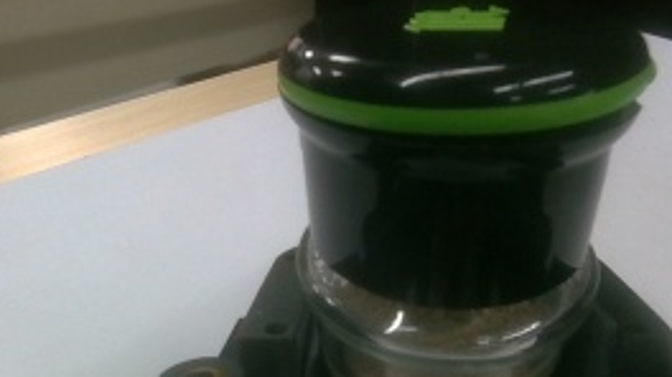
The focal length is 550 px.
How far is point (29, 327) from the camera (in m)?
0.180
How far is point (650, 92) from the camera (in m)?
0.342
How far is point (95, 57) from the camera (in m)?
1.259
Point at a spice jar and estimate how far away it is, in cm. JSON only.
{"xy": [464, 108], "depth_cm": 4.6}
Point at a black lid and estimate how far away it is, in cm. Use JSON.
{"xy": [459, 70], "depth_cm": 4.7}
